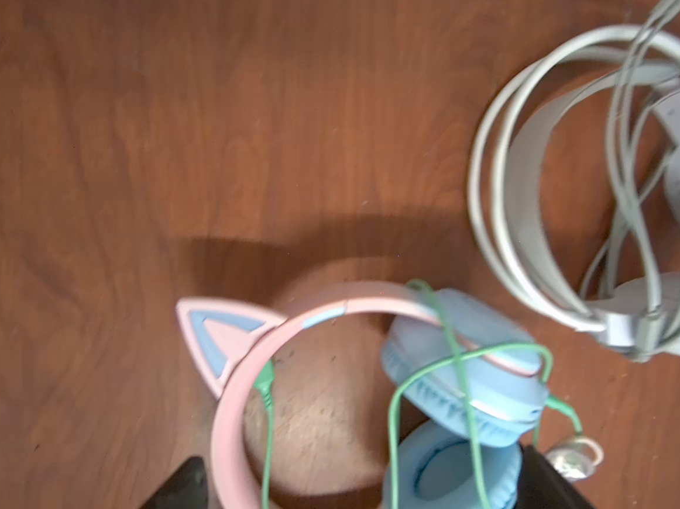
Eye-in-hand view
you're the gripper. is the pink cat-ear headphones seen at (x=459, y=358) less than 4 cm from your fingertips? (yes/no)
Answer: no
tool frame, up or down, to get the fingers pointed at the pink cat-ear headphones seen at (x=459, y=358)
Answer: down
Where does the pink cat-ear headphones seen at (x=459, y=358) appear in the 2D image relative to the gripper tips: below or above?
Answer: above
